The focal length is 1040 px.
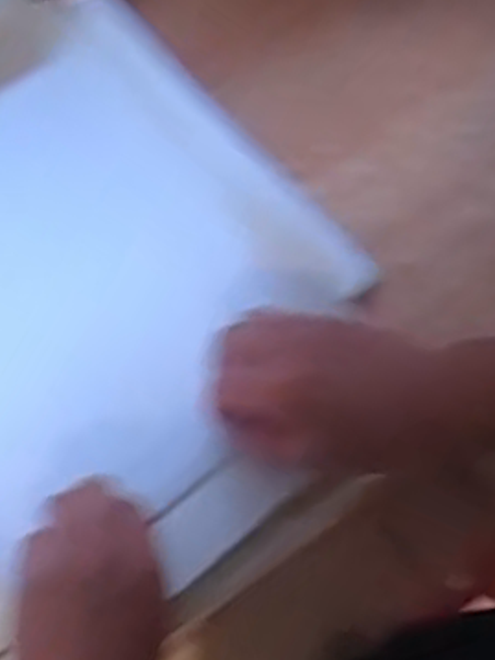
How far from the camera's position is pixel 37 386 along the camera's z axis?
567 millimetres

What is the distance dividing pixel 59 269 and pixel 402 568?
93.0cm

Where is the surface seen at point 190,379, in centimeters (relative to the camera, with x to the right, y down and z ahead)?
(-3.2, 2.8, 59.1)

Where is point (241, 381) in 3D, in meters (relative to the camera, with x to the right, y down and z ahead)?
(-0.003, 0.027, 0.542)

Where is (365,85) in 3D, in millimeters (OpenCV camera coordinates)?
(70, -148, 680)

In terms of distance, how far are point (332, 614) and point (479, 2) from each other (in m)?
0.873

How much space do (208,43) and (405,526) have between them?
0.869 meters

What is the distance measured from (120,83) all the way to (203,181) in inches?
2.78

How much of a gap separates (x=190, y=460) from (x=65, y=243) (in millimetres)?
141

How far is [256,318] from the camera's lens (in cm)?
54.0

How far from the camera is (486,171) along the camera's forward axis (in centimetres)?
68.0

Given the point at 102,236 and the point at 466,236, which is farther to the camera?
the point at 466,236

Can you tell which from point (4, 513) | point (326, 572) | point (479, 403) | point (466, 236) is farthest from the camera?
point (326, 572)

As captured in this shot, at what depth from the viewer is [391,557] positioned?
138.8cm

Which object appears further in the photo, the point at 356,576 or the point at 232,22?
the point at 356,576

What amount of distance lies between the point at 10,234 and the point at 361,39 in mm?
259

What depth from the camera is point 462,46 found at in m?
0.706

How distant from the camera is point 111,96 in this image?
59.8 cm

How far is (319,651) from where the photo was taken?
134.9 centimetres

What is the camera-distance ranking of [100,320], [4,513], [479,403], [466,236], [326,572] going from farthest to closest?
1. [326,572]
2. [466,236]
3. [100,320]
4. [4,513]
5. [479,403]

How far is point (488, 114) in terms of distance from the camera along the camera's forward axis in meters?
0.696

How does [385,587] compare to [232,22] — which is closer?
[232,22]

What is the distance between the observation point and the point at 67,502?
1.617ft
